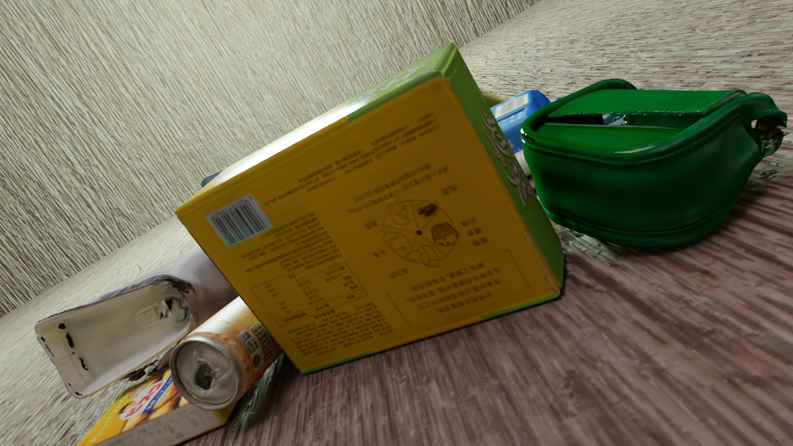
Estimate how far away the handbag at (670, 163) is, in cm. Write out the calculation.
Edges: (521, 125), (778, 148)
True size ≈ 16.5 cm
Apparent size = √((778 - 521)² + (148 - 125)²) = 258 px
Focal length ≈ 570 px
Depth = focal length × true size / apparent size = 570 × 16.5 / 258 = 36.5 cm
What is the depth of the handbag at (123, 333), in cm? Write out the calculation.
Edges: (53, 364), (225, 277)
True size ≈ 20.1 cm
Apparent size = √((225 - 53)² + (364 - 277)²) = 193 px
Depth = focal length × true size / apparent size = 570 × 20.1 / 193 = 59.4 cm
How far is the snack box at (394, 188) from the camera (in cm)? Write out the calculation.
Edges: (249, 308), (516, 161)
True size ≈ 20.6 cm
Apparent size = √((516 - 249)² + (308 - 161)²) = 305 px
Depth = focal length × true size / apparent size = 570 × 20.6 / 305 = 38.5 cm
